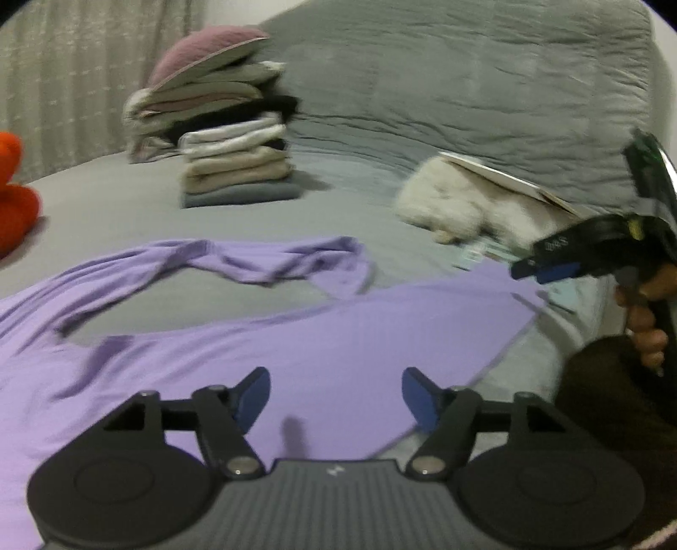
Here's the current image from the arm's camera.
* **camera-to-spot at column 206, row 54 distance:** 66.8 cm
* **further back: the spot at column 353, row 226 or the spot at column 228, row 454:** The spot at column 353, row 226
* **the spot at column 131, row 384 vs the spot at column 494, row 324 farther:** The spot at column 494, row 324
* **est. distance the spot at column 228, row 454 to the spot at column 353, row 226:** 37.8 cm
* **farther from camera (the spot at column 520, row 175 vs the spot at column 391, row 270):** The spot at column 520, row 175
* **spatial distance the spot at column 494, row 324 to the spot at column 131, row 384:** 29.2 cm
